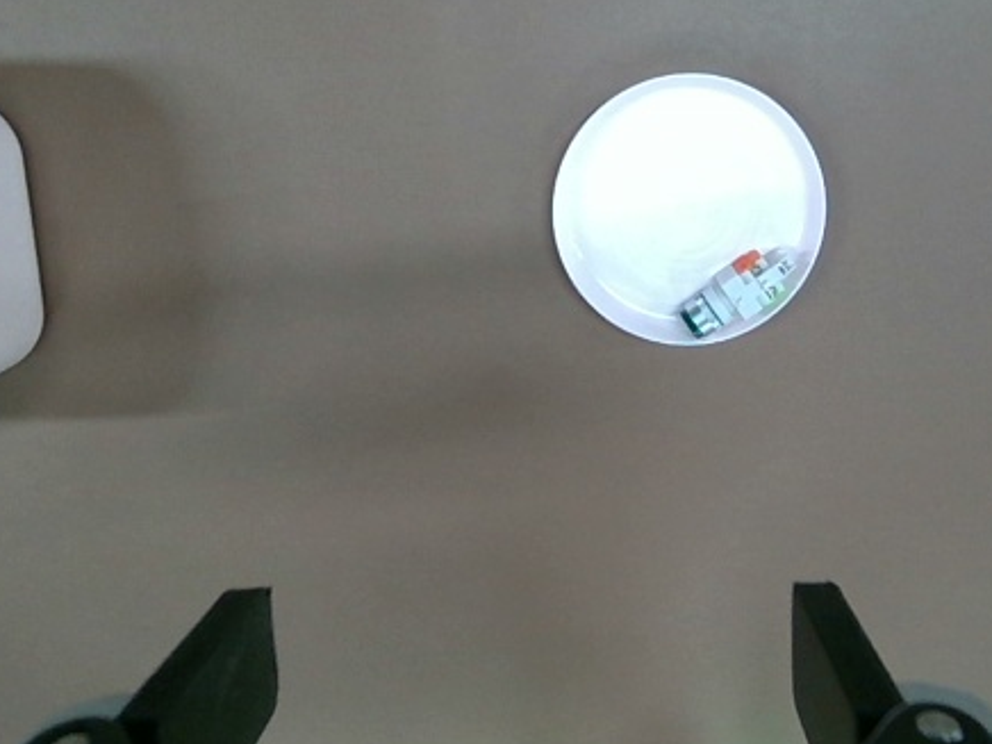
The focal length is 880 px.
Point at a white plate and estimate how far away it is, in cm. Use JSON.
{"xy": [690, 174], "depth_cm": 60.5}
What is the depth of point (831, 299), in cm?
62.2
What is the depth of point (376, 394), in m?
0.644
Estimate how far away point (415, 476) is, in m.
0.655
